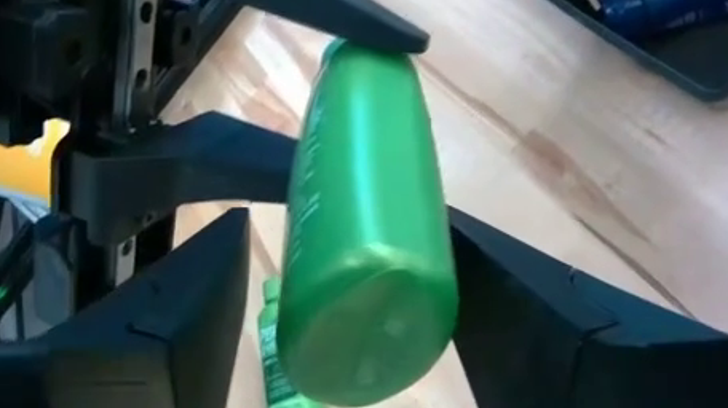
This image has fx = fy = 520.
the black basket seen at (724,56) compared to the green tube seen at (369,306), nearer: The green tube.
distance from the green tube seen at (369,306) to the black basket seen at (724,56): 27 centimetres.
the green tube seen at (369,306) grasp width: 3 centimetres.
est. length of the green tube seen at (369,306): 7 centimetres.
